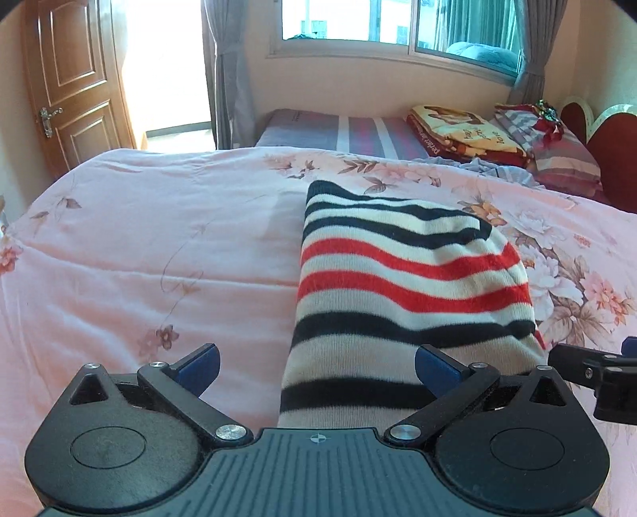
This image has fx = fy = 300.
In three-dimensional space, how far apart are the spot at (106, 204) and the folded sweater at pixel (397, 286)? (Unit: meters) Around 0.422 meters, point to point.
Determine whether the spot at (139, 319) is positioned farther from the camera than the pink floral quilt at pixel (158, 246). Nope
the camera and the folded sweater at pixel (397, 286) less than 0.1 meters apart? Nope
What is the depth value of the spot at (311, 196)? (Unit: meters) 0.313 meters.
Checking: how far is the pink floral quilt at pixel (158, 246) from the spot at (311, 196)? (Unit: meters) I get 0.185 meters.
Check whether the spot at (524, 401) lies at a greater depth than the spot at (110, 356). Nope
Tell me if the spot at (106, 204) is farther away than the spot at (446, 382). Yep
